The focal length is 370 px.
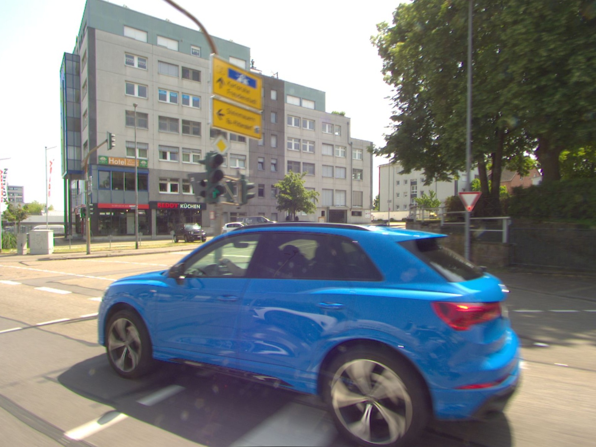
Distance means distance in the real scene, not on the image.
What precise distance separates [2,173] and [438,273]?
35396 millimetres

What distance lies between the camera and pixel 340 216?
5573 cm

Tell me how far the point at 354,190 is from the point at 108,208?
3550 centimetres

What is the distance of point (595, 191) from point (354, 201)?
45287mm

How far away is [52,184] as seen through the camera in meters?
24.4

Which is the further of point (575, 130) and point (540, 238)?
point (540, 238)

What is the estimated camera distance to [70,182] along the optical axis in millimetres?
39424

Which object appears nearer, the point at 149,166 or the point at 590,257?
the point at 590,257

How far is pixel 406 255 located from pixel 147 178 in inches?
1788

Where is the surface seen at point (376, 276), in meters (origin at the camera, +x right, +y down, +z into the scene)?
(0.56, 0.36, 2.66)

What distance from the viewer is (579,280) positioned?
1083 centimetres

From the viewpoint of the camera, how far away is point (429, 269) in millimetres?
2567

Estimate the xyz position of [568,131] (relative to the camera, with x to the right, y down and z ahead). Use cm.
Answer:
(931, -304, 1318)

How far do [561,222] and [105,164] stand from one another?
36.8m

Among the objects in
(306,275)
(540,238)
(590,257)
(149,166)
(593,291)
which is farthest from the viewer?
(149,166)

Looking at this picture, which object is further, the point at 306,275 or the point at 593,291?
the point at 593,291

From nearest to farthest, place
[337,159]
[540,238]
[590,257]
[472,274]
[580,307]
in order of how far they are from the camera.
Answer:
[472,274] < [580,307] < [590,257] < [540,238] < [337,159]

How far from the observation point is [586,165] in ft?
90.3

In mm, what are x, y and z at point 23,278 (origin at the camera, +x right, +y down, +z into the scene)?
(-9461, 1806, 12096)

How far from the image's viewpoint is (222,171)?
862 centimetres

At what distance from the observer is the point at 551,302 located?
8.43 metres

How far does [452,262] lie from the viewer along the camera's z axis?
2.58 meters

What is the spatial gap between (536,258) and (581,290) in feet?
12.1
